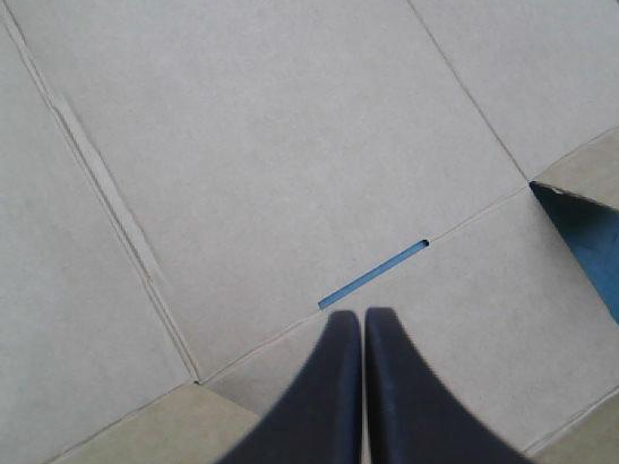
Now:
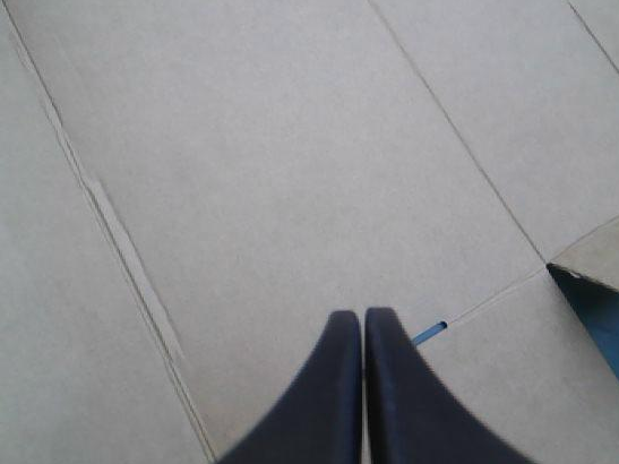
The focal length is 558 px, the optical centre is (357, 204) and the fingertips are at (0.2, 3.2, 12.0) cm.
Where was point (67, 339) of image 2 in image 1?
[40, 257]
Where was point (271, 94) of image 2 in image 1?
[245, 10]
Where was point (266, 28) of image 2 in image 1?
out of view
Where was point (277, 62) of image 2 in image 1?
out of view
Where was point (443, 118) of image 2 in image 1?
[425, 35]
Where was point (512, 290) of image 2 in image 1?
[494, 208]
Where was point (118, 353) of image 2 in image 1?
[93, 272]
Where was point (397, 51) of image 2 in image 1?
out of view
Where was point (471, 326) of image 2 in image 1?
[453, 244]
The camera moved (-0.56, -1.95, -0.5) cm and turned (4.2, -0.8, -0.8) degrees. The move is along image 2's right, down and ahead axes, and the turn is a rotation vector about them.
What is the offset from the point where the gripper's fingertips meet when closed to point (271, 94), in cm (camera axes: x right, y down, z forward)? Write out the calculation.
Match in image 1: (245, 10)
Lens distortion: small
With the camera's turn undone = (245, 10) rotated by (-4.2, 0.8, 0.8) degrees = (258, 54)
Disparity in y = 54 - 94 = -40 px
Pixels from centre = 54 - 204 = -150 px
Depth = (focal length × move down - pixels from centre × move ahead) / disparity = (558 × (-1.95) - (-150) × (-0.5)) / (-40) = (-1088.1 - 75) / (-40) = -1163.1 / (-40) = 29.1 cm
Right of the camera = (x - centre x) × depth / focal length = (271 - 357) × 29.1 / 558 = -4.5 cm
Down from the camera = (y - centre y) × depth / focal length = (94 - 204) × 29.1 / 558 = -5.7 cm
Offset = (right, down, depth) - fingertips = (-4.5, -5.7, 29.1) - (0.2, 3.2, 12.0) = (-4.7, -8.9, 17.1) cm
Between the fingers? no
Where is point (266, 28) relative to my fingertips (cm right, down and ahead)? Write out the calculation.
Match in image 1: out of view, so can't triangulate
Estimated depth ≈ 30.9 cm
Right of the camera = (x - centre x) × depth / focal length = (266 - 357) × 30.9 / 558 = -5.0 cm
Down from the camera = (y - centre y) × depth / focal length = (28 - 204) × 30.9 / 558 = -9.7 cm
Offset = (right, down, depth) - fingertips = (-5.0, -9.7, 30.9) - (0.2, 3.2, 12.0) = (-5.2, -12.9, 18.9) cm
Between the fingers? no
